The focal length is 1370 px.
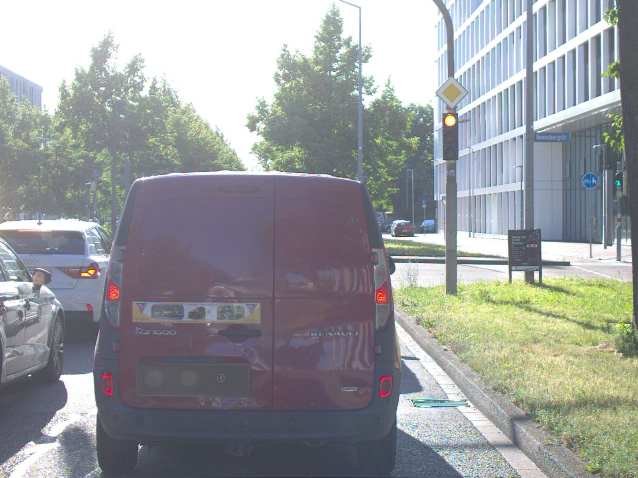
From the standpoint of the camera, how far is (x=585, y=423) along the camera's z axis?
9.24m

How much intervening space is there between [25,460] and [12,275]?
2.59m

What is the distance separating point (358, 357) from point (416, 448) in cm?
186

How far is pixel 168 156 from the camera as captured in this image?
76.9 metres

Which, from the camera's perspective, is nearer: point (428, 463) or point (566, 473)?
point (566, 473)

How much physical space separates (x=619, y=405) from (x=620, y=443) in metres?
1.59

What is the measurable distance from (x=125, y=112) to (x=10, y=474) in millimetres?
60885

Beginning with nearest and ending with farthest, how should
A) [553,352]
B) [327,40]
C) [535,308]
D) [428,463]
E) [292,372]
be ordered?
[292,372] → [428,463] → [553,352] → [535,308] → [327,40]

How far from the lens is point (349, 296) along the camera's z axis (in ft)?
24.7

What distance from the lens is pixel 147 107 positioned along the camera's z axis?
68.0 meters

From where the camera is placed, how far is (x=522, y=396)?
1070cm

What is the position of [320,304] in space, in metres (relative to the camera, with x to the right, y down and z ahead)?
(0.01, 0.35, 7.49)

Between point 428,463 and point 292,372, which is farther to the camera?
point 428,463

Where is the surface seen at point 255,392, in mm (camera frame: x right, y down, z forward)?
(-350, 830, 7446)

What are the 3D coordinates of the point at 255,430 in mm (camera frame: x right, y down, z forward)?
(-340, 1016, 7301)

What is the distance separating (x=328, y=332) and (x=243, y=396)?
1.92 ft

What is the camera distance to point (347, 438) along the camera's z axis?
7.42 m

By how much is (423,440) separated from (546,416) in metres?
0.93

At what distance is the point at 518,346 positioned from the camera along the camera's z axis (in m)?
14.1

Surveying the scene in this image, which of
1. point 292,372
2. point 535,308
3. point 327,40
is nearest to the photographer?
point 292,372

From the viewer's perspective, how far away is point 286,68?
69768 mm

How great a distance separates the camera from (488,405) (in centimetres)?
1127
